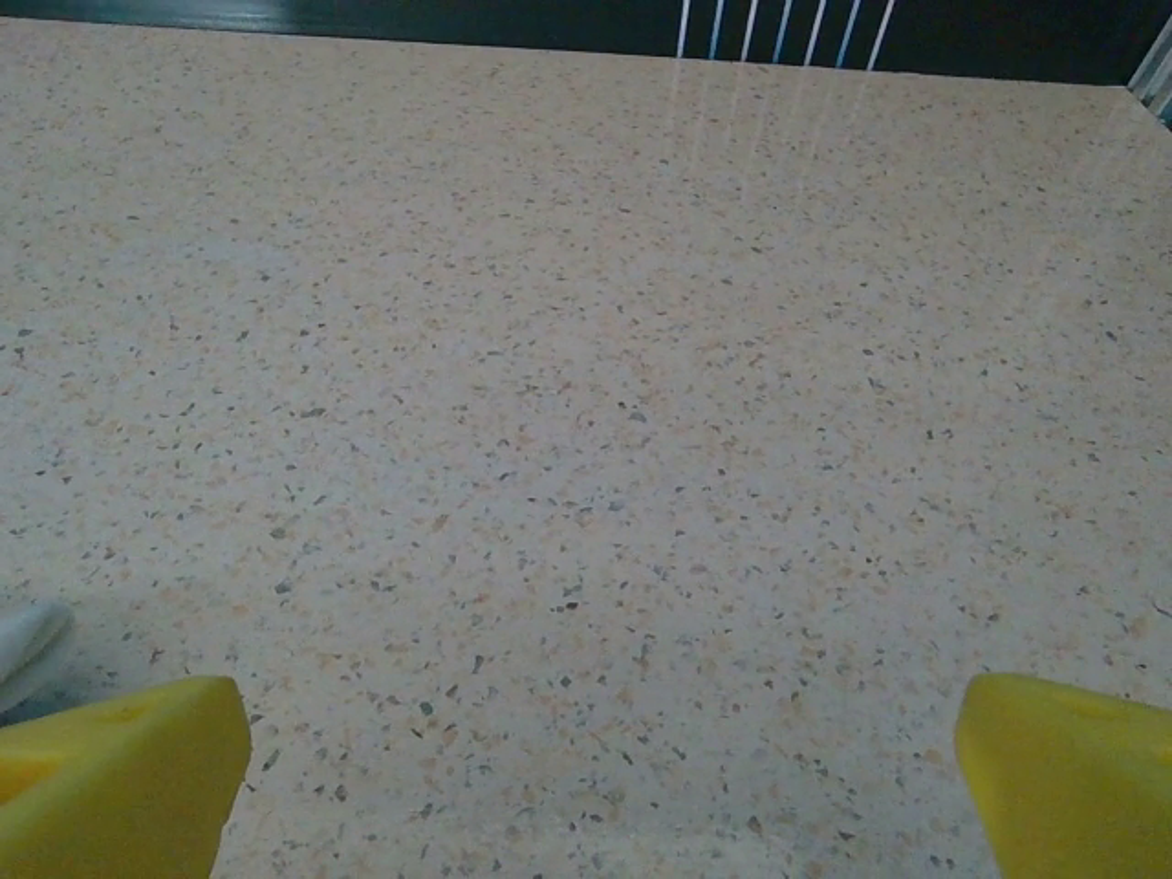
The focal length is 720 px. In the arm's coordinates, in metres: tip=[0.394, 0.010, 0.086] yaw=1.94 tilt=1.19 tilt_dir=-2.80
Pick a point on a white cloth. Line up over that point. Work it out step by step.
White cloth: at (33, 630)
Going straight down, the gripper lands at: (574, 850)
Gap right in the image ≈ -0.104 m
Gap up in the image ≈ 0.026 m
Image right, in the arm's axes = (cos(yaw), sin(yaw)) = (cos(1.94), sin(1.94)) = (-0.361, 0.933)
Image up, in the arm's axes = (-sin(yaw), cos(yaw)) = (-0.933, -0.361)
Move = gap right × image right + gap up × image up = -0.104 × (-0.361, 0.933) + 0.026 × (-0.933, -0.361) = (0.013, -0.106) m
New position = tip + move = (0.394, 0.010) + (0.013, -0.106) = (0.407, -0.096) m
Length of the move = √(0.013² + (-0.106)²) = 0.107 m
Lined up before moving (within 0.02 m)? 0.107 ≥ 0.02, so no
